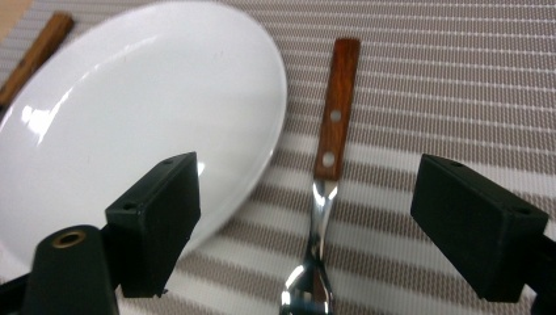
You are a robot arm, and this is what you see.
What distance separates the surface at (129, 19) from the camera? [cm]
22.2

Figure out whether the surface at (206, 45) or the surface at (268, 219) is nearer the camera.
surface at (268, 219)

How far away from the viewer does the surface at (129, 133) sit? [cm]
19.1

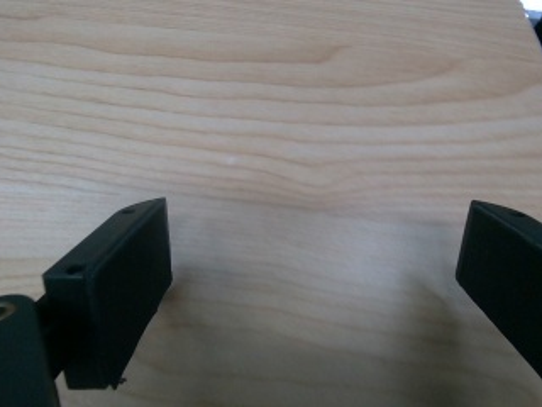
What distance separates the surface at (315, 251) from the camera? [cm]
11.7

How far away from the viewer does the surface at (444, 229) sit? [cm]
12.2

